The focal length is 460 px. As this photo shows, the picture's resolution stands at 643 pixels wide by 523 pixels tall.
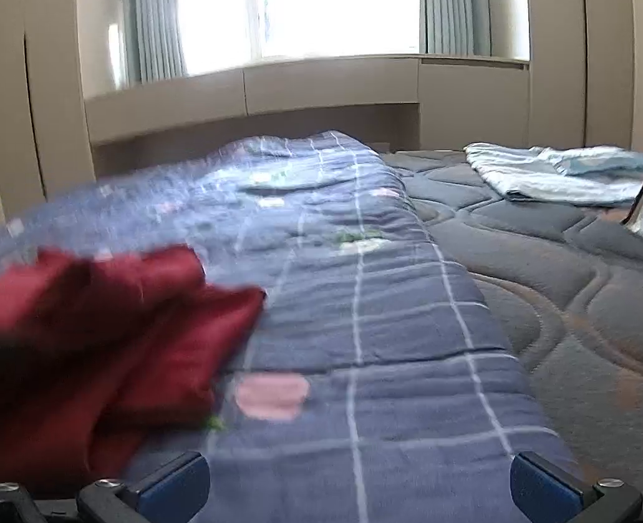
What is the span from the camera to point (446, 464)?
176mm

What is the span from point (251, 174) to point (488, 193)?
1.550ft

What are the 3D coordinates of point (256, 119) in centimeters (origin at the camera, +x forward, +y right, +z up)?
(192.2, -28.3, 61.1)

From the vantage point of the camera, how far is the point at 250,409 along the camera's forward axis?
234 mm

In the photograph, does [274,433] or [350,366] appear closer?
[274,433]

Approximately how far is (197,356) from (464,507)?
0.542ft

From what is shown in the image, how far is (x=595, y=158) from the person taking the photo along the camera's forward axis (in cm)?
90.5

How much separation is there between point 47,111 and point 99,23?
48.6 centimetres

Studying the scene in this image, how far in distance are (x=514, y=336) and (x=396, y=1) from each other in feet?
7.389

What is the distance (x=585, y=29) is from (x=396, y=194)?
1702 millimetres

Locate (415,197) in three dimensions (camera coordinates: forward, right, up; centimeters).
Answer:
(80.9, 16.3, 11.5)

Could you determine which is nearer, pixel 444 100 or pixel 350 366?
pixel 350 366

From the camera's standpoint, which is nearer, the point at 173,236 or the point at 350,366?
the point at 350,366

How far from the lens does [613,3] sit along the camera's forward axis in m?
1.558

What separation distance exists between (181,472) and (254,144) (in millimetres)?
1216

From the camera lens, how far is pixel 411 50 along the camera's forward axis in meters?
2.166

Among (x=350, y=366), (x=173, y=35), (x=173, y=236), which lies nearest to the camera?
(x=350, y=366)

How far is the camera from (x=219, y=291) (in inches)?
12.78

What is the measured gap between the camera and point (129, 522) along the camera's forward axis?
0.068m

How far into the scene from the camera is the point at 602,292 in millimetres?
408

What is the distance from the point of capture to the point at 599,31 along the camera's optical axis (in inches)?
63.54

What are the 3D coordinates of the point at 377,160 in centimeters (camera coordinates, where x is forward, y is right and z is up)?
(91.5, 10.7, 20.3)

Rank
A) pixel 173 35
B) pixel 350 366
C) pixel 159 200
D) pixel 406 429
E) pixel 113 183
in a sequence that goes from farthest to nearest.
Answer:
1. pixel 173 35
2. pixel 113 183
3. pixel 159 200
4. pixel 350 366
5. pixel 406 429
